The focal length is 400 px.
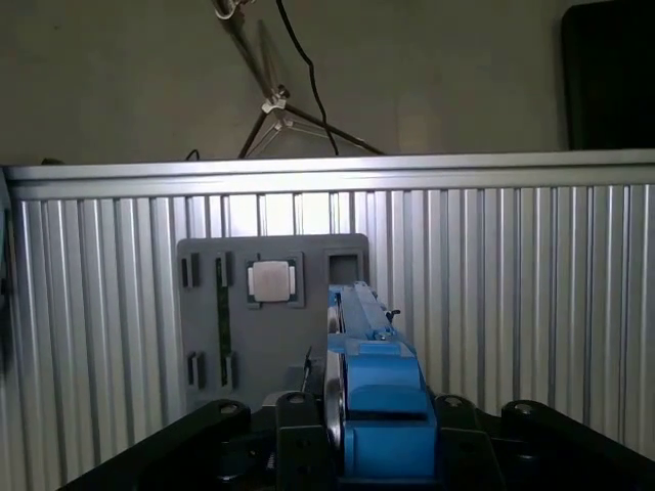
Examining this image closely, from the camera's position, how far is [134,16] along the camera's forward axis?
3.951ft

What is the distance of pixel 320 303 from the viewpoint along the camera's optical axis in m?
0.43

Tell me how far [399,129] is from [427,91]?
0.14 meters

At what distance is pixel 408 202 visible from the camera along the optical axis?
0.44 meters

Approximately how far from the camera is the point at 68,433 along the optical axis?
1.483 ft

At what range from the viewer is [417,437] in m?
0.09

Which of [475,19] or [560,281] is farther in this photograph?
[475,19]

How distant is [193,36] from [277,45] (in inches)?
10.15

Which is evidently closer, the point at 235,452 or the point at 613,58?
the point at 235,452

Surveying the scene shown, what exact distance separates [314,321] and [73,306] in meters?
0.27

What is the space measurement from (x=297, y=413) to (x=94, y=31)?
149.7 cm

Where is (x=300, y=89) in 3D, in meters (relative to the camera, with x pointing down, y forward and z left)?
(-0.477, 1.204, 0.088)

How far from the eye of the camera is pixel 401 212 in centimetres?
43.7

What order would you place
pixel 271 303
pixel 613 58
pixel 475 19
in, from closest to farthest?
pixel 271 303 < pixel 613 58 < pixel 475 19

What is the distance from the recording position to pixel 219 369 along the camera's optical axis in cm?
43.7

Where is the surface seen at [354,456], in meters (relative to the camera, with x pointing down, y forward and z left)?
(0.048, 0.092, -0.006)

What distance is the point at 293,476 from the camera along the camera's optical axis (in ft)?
0.24

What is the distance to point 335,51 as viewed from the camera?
120.0cm

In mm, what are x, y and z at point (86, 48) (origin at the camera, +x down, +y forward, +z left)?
(-611, 1215, 745)

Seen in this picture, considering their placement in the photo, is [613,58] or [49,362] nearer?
[49,362]

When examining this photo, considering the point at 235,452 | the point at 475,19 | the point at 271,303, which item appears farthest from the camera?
the point at 475,19

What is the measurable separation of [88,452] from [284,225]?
344 millimetres

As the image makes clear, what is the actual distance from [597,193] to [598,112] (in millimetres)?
872
